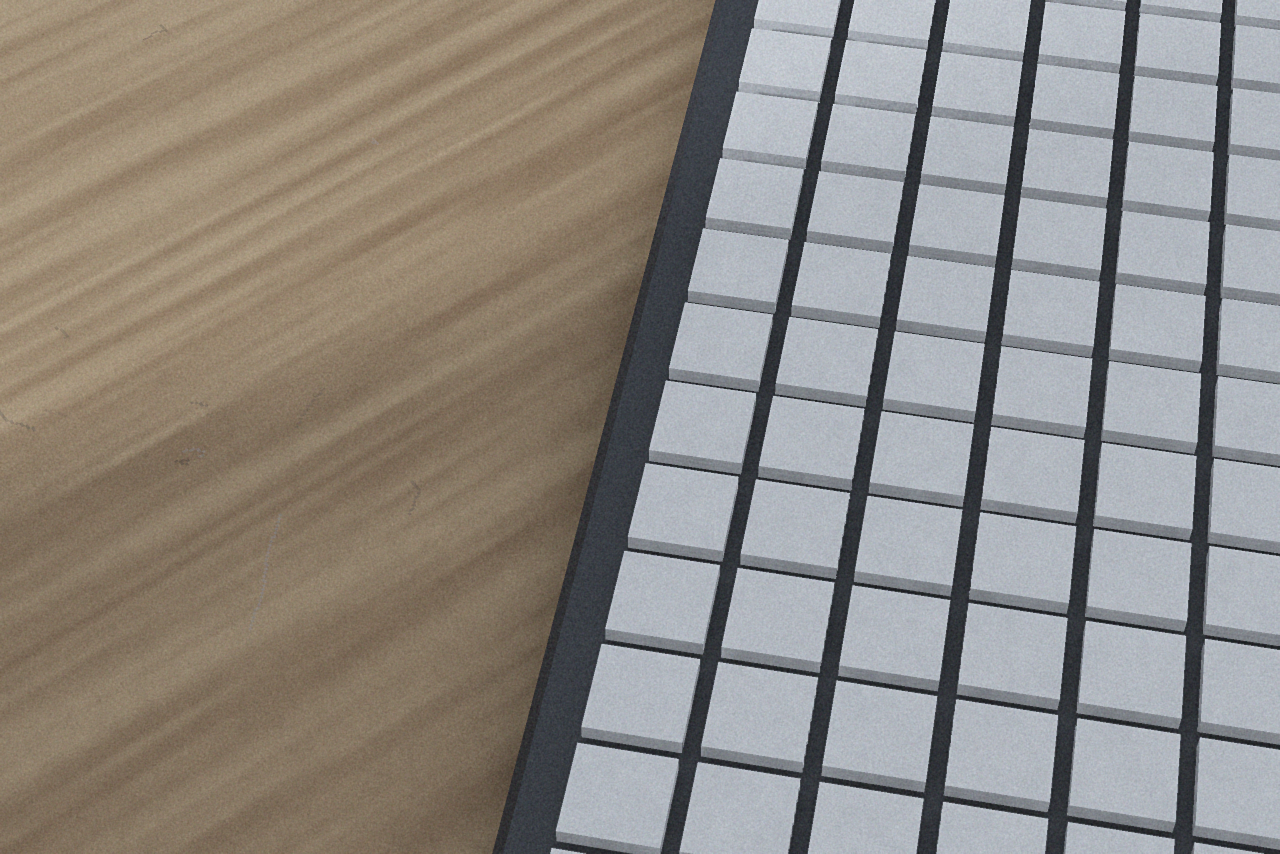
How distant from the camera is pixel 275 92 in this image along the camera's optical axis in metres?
0.499

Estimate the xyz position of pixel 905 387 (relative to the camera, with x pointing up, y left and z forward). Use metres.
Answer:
(0.007, -0.046, 0.425)

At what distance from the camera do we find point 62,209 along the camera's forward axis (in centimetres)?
47.8

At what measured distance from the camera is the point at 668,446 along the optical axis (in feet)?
1.366

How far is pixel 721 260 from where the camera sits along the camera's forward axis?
44.5cm

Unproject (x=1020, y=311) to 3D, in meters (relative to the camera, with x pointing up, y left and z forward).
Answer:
(0.021, -0.068, 0.437)

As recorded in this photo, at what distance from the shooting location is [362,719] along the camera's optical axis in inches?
15.79

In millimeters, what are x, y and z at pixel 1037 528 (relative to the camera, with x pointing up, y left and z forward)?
(-17, -66, 405)

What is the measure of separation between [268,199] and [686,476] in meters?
0.118

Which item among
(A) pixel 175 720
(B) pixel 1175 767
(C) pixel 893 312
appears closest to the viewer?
(B) pixel 1175 767

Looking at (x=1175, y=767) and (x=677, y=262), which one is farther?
(x=677, y=262)

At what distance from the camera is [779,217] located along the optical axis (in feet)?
1.482

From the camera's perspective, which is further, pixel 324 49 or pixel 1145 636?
pixel 324 49

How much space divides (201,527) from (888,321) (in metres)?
0.128

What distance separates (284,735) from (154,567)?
0.043 meters

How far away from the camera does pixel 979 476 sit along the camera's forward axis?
41.6cm

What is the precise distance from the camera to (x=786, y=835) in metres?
0.368

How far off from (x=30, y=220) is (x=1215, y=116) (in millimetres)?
231

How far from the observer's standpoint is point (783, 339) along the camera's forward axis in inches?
17.18

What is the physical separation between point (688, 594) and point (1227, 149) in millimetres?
150

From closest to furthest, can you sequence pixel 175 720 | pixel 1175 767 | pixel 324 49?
1. pixel 1175 767
2. pixel 175 720
3. pixel 324 49

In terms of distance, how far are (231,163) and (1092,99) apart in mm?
170

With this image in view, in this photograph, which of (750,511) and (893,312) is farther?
(893,312)
